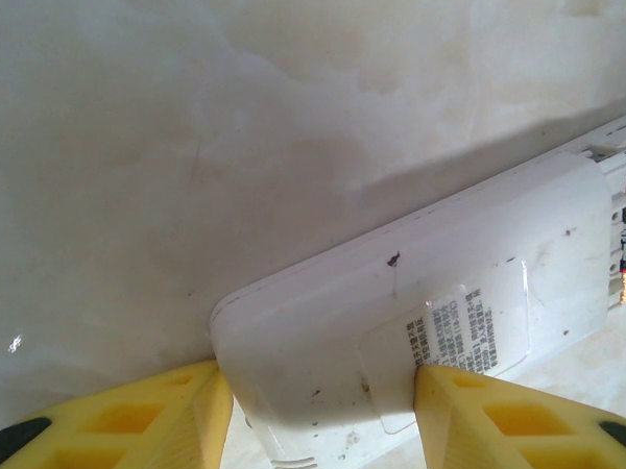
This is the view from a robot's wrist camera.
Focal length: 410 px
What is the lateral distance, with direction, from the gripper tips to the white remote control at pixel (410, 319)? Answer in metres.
Close to 0.018 metres right.
